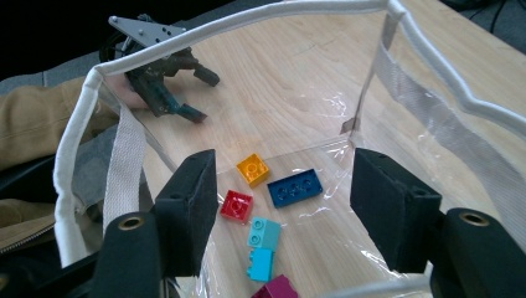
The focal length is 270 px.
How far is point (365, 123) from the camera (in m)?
0.387
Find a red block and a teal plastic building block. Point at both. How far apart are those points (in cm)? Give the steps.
Red block: at (236, 207), depth ≈ 32.6 cm
Teal plastic building block: at (266, 229), depth ≈ 29.5 cm
Difference in the image plane ≈ 3.9 cm
Depth difference = 32.6 - 29.5 = 3.1 cm
Total distance = √(difference in the image plane² + depth difference²) = √(3.9² + 3.1²) = 5.0 cm
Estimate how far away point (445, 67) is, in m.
0.157
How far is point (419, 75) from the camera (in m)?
0.420
